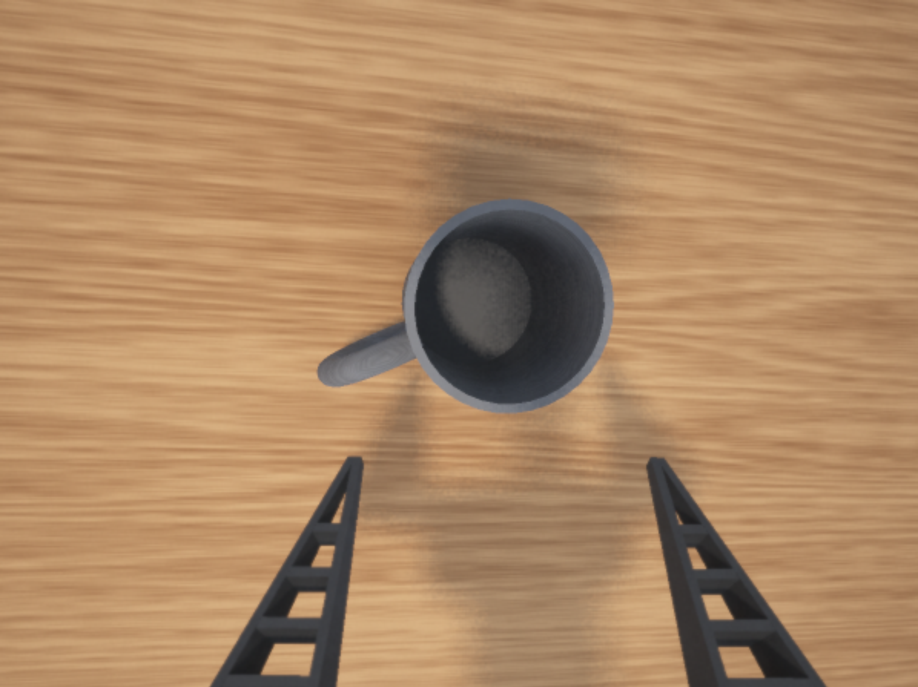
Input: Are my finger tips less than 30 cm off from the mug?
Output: Yes.
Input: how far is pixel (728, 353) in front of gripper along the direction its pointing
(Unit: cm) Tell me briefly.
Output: I'd say 12.0 cm.
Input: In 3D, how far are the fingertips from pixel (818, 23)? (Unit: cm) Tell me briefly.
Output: I estimate 28.1 cm.
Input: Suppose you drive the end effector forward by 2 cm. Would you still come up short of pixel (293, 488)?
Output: Yes.
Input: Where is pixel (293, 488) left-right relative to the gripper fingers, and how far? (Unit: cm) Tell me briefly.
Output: It comes to 9.4 cm to the left.
